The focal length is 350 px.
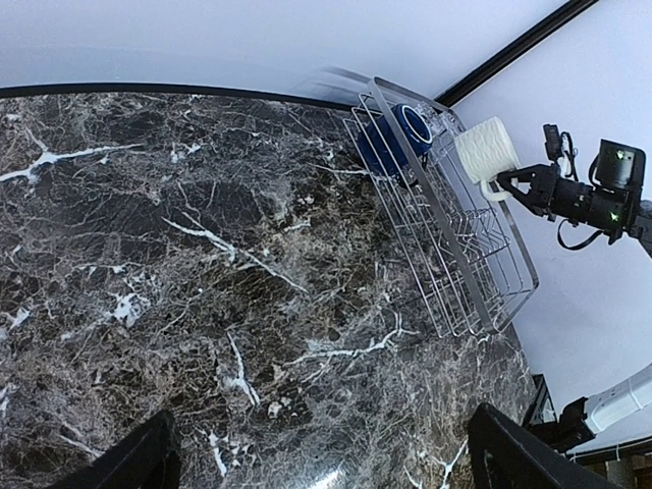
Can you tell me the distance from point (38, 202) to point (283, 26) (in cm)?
35.0

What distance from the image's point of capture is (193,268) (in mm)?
309

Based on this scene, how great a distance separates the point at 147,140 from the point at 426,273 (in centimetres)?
44.2

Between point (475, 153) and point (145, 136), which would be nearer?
point (145, 136)

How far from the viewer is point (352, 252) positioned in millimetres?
453

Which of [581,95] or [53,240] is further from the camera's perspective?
[581,95]

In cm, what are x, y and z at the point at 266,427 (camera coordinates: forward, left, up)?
(28.5, 4.6, -16.4)

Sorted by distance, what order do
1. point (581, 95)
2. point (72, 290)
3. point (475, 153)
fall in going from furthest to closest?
point (581, 95) > point (475, 153) > point (72, 290)

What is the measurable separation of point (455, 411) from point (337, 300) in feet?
0.86

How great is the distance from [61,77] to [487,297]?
78.6cm

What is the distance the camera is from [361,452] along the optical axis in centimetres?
33.2

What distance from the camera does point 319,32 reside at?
16.71 inches

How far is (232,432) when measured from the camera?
0.27 metres

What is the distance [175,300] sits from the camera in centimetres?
28.7

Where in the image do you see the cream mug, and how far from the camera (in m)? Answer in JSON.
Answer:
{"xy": [488, 150], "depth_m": 0.478}

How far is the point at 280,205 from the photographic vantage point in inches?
16.14

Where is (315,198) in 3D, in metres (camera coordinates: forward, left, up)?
(0.451, 0.003, 0.061)

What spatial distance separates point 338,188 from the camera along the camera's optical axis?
49.1 centimetres
